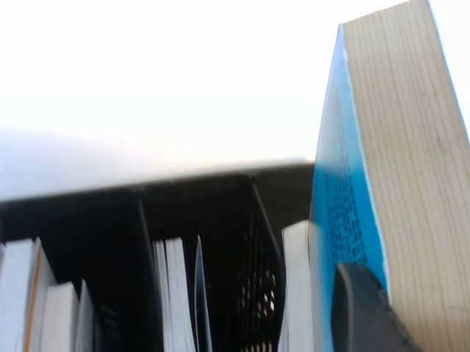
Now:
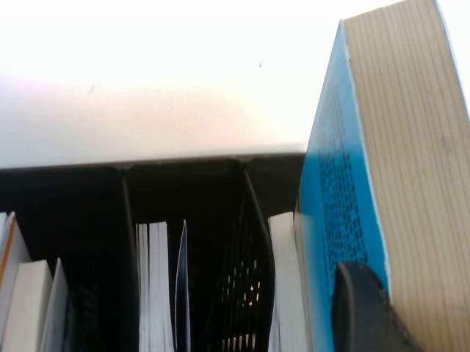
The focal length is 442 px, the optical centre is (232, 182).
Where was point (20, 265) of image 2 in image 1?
[48, 289]
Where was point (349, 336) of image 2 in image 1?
on the gripper
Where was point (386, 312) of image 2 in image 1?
on the gripper
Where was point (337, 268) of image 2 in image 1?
on the gripper
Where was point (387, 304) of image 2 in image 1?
on the gripper
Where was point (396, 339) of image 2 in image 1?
on the gripper
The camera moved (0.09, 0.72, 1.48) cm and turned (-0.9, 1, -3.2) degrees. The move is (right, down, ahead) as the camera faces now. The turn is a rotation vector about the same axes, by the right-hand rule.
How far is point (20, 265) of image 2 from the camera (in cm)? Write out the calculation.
Same point in image 1: (48, 289)
Lens distortion: small
With the camera's turn undone = (48, 289) rotated by (0.9, -1, 3.2) degrees = (34, 272)
Parallax in x = 34 - 20 = 14 px
Pixels from centre = 34 - 232 = -198 px
Depth = (focal length × move right - pixels from centre × move ahead) / parallax = (442 × 0.09 - (-198) × 1.48) / 14 = (39.78 - (-293.04)) / 14 = 332.82 / 14 = 23.8 cm
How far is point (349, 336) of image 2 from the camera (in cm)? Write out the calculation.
Same point in image 1: it moves with the camera, so can't triangulate
Depth ≈ 7.9 cm
